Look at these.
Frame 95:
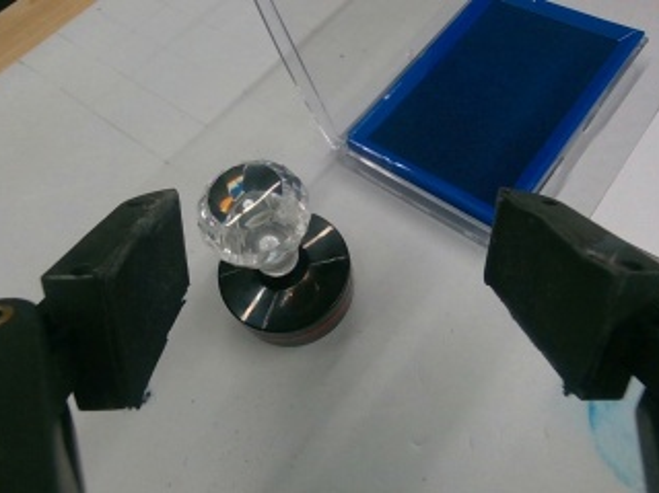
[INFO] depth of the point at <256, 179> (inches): 5.1
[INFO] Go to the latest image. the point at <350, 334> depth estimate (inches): 7.2
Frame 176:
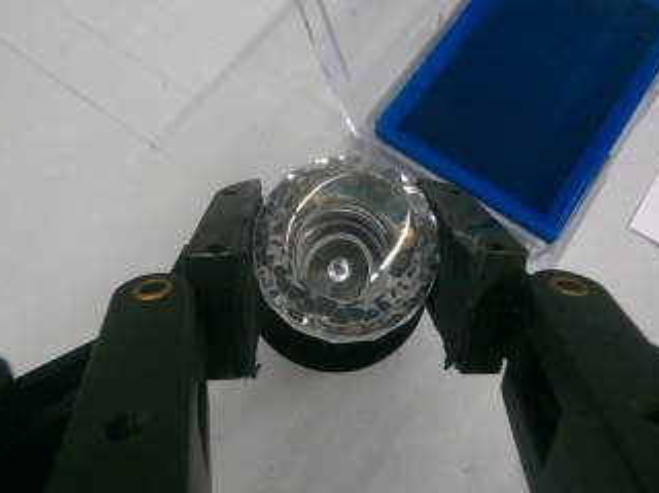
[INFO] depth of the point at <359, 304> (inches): 3.7
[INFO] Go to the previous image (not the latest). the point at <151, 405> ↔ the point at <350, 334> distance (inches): 3.4
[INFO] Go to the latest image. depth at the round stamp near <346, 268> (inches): 4.0
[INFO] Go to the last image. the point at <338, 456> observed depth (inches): 6.2
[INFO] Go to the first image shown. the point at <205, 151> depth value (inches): 9.2
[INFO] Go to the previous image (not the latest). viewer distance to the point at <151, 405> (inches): 6.9
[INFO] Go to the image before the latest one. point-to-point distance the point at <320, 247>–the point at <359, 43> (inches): 5.8
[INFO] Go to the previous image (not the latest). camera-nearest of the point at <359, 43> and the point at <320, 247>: point at <320, 247>
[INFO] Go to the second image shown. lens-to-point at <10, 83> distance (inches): 8.1
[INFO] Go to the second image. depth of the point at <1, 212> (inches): 7.3
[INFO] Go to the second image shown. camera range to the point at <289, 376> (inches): 6.5
